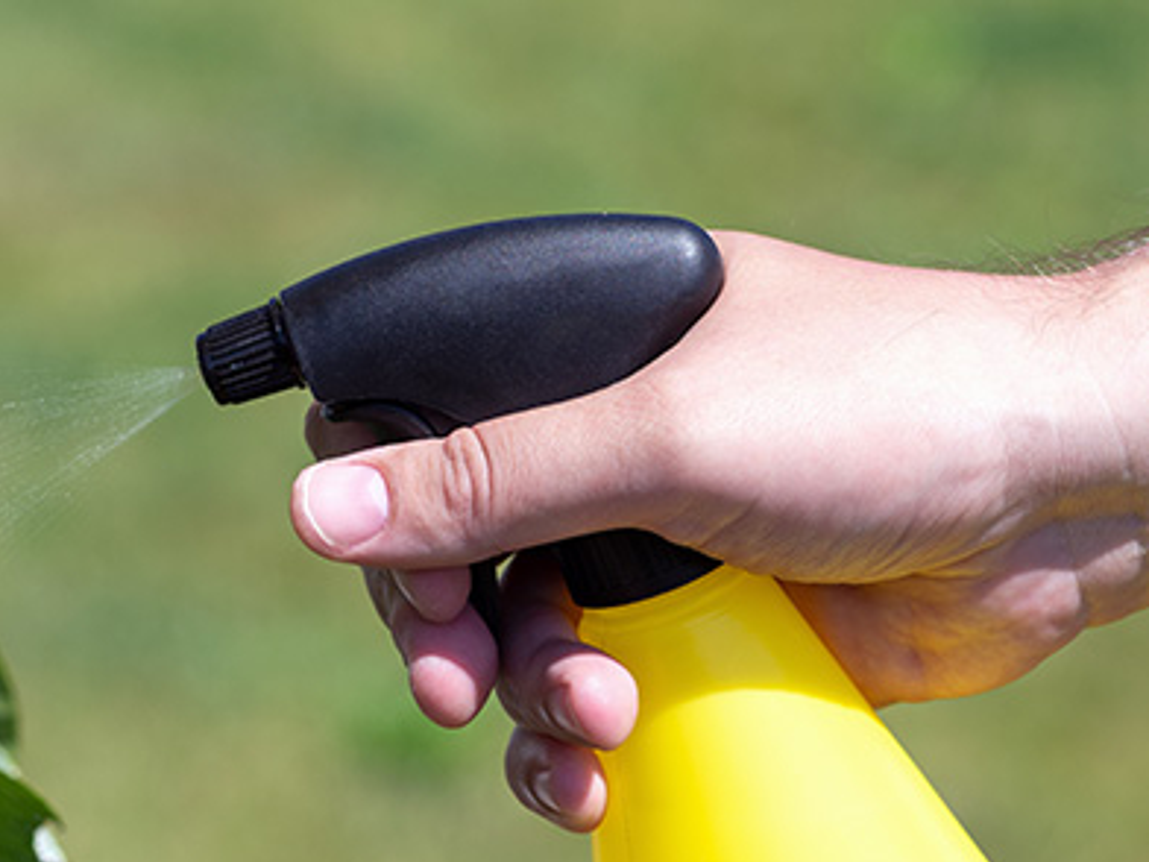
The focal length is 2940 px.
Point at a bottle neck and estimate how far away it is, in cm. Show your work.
Pixel: (625, 567)
Opposite edges: (561, 567), (719, 564)
Size in pixels = √((719 − 561)² + (567 − 564)²) = 158 px
Physical size ≈ 3.4 cm
Depth = focal length × physical size ÷ size in pixels = 2940 × 3.4 ÷ 158 = 63.3 cm
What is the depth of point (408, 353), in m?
0.616
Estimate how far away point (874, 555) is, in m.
0.672
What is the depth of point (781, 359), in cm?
63.0
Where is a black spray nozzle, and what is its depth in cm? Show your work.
Pixel: (490, 344)
Opposite edges: (203, 332), (672, 344)
Size in pixels = √((672 − 203)² + (344 − 332)²) = 469 px
Physical size ≈ 9.8 cm
Depth = focal length × physical size ÷ size in pixels = 2940 × 9.8 ÷ 469 = 61.4 cm
